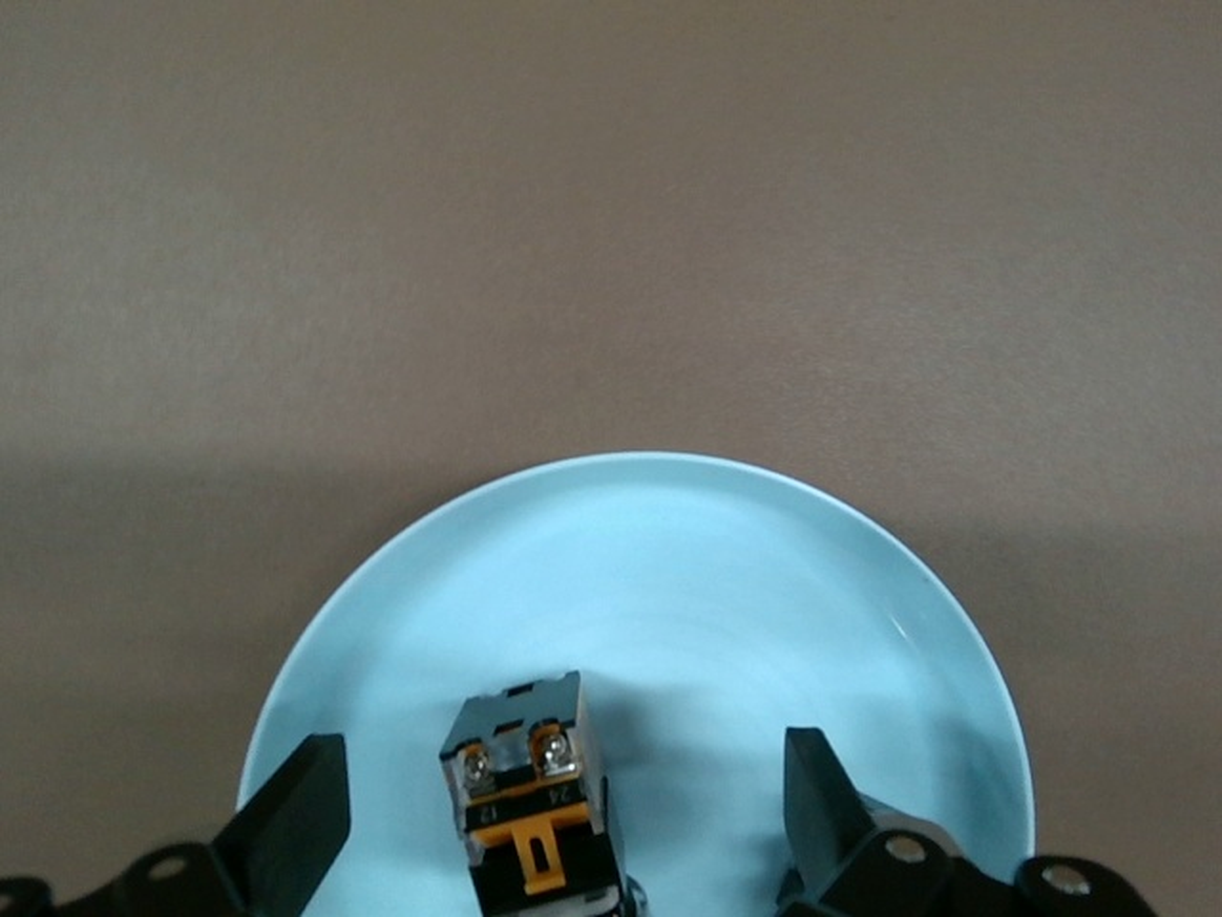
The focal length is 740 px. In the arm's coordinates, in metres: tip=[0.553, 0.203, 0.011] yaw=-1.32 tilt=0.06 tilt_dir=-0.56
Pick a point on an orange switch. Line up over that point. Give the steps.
Orange switch: pixel (531, 791)
Spot straight below the gripper: (570, 746)
Offset right in the image: about -0.007 m
Offset up in the image: about -0.004 m
Image right, in the arm's axes = (cos(yaw), sin(yaw)) = (cos(-1.32), sin(-1.32)) = (0.248, -0.969)
Image up, in the arm's axes = (-sin(yaw), cos(yaw)) = (0.969, 0.248)
Move = offset right * image right + offset up * image up = -0.007 * (0.248, -0.969) + (-0.004) * (0.969, 0.248) = (-0.006, 0.006) m
Target = tip + move = (0.553, 0.203) + (-0.006, 0.006) = (0.547, 0.209) m
Length of the move = sqrt((-0.006)^2 + 0.006^2) = 0.008 m
Lined up to begin with (within 0.02 m)? 0.008 < 0.02, so yes
